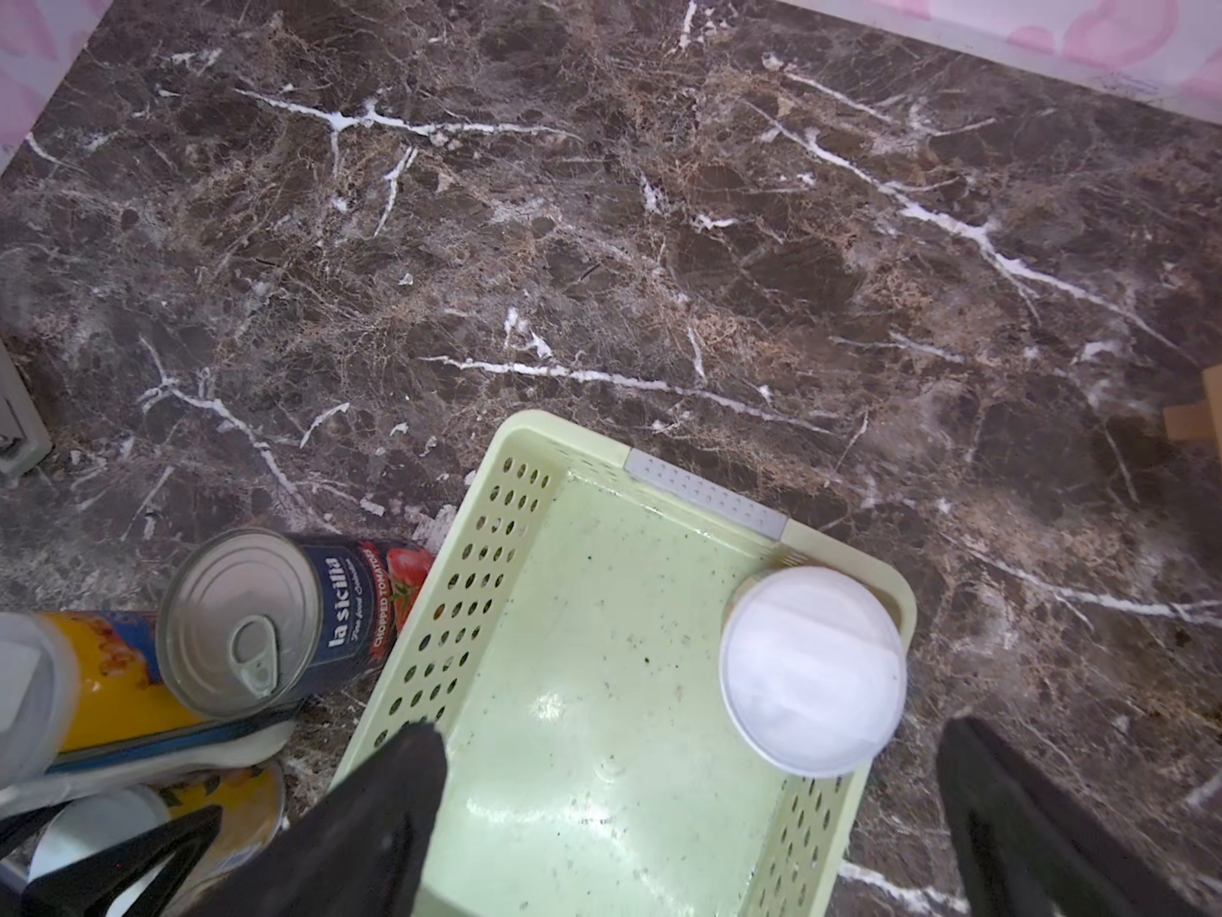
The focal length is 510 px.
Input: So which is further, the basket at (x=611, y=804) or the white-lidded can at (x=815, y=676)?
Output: basket
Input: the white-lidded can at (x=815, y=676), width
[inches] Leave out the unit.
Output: 2.6
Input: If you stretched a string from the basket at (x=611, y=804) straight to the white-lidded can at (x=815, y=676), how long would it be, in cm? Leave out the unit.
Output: 17.9
